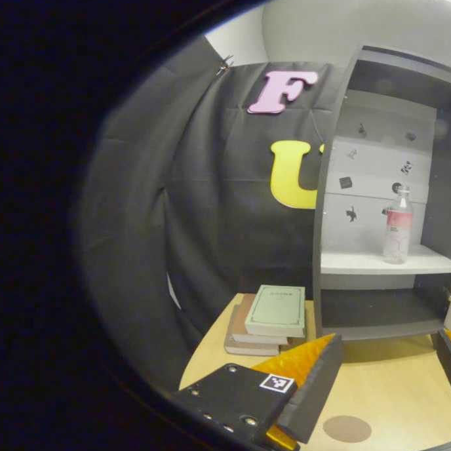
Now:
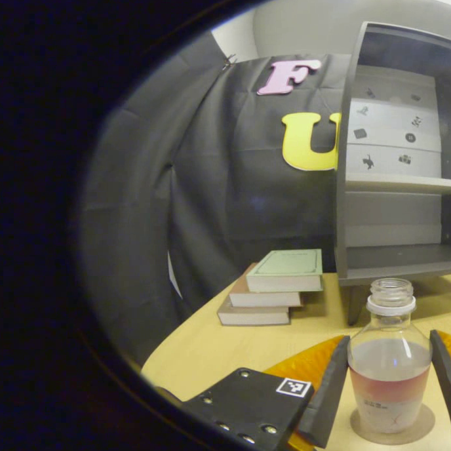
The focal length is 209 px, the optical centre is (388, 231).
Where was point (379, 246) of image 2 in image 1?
[354, 293]
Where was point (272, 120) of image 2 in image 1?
[261, 146]
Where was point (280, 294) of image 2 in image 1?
[271, 337]
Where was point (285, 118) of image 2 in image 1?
[274, 146]
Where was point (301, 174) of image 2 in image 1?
[288, 210]
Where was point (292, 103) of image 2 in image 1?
[283, 126]
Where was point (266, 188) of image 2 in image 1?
[255, 221]
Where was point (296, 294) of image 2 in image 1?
[284, 337]
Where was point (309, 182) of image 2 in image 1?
[295, 218]
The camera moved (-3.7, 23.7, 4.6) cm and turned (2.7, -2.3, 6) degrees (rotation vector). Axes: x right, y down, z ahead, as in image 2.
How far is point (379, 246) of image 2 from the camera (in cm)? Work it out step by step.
Match in image 1: (354, 293)
Lens distortion: too large to triangulate
Estimated depth ≈ 65.0 cm
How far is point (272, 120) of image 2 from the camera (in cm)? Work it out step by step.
Match in image 1: (261, 146)
Lens distortion: too large to triangulate
Estimated depth ≈ 67.5 cm
